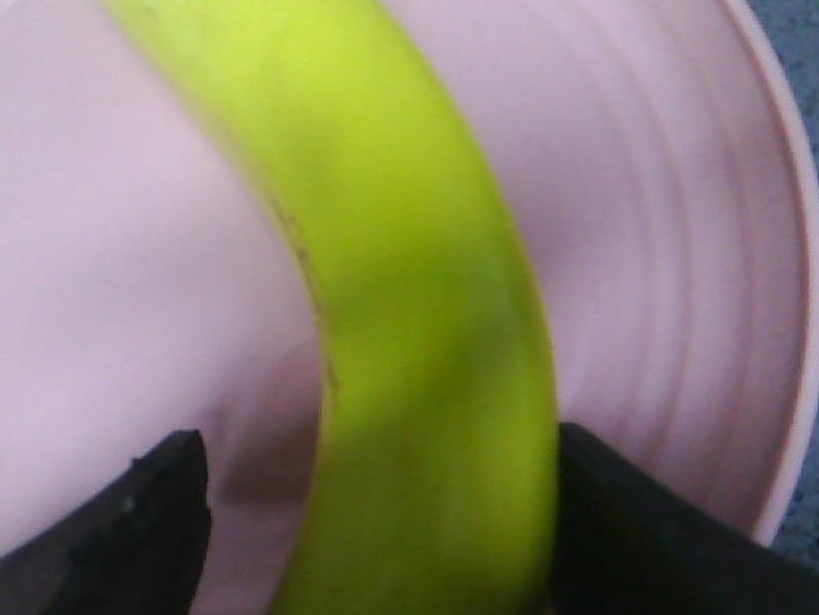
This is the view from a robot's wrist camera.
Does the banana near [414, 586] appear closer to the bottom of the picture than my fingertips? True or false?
true
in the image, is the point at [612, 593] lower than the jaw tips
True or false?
true
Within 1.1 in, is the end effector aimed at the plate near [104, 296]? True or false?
false
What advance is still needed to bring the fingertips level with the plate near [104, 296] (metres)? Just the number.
0.037
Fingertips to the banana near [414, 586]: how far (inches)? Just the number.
0.9
